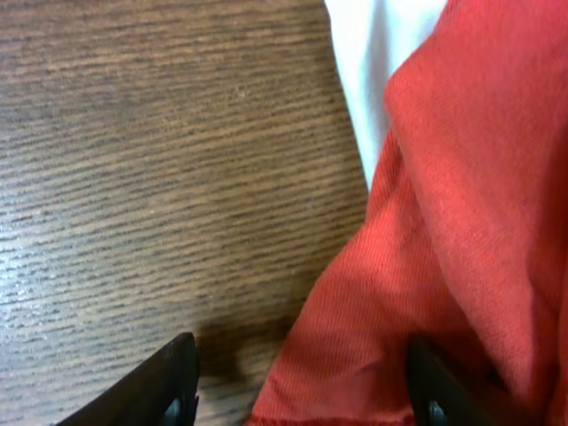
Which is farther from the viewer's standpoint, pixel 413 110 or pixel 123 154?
pixel 123 154

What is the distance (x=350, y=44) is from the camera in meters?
0.093

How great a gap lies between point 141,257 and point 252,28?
0.215 ft

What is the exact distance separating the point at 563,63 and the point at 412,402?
8.7cm

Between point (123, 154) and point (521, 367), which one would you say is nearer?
point (521, 367)

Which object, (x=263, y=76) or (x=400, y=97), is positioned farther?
(x=263, y=76)

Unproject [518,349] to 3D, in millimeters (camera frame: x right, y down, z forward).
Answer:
(48, 28, 75)

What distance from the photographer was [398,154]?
90mm

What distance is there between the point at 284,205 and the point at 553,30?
7.5cm

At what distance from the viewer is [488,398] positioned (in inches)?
2.38

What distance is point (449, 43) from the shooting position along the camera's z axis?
0.271 ft

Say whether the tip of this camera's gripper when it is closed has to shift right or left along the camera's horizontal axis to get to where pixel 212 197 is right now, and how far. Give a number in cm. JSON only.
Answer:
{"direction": "left", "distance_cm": 2.5}

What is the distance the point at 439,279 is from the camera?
0.087m

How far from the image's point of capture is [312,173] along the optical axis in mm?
102

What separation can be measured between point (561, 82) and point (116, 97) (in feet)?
0.345

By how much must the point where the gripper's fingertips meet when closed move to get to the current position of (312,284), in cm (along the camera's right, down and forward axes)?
(0.1, -1.5, 0.8)

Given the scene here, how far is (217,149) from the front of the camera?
0.331 feet

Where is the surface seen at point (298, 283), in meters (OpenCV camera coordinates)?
(0.004, 0.019, 0.103)

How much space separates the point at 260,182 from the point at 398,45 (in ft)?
0.158

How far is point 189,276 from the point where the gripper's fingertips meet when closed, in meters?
0.037

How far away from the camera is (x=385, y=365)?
9.2 cm

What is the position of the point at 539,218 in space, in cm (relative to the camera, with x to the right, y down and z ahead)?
(5.5, 0.1, 7.8)

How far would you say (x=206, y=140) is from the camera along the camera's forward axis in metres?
0.101
